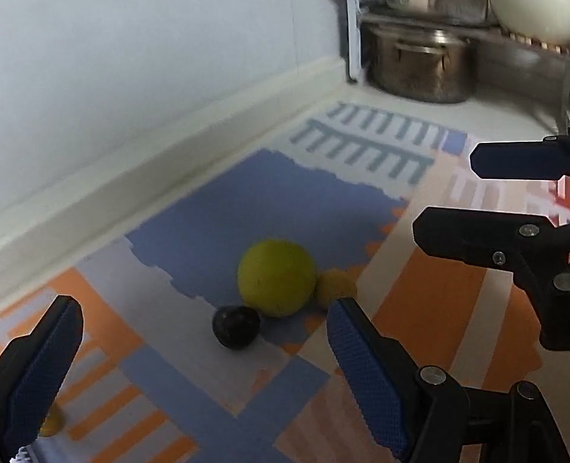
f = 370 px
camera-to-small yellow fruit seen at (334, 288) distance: 22cm
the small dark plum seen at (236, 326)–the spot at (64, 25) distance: 26cm
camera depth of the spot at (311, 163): 38cm
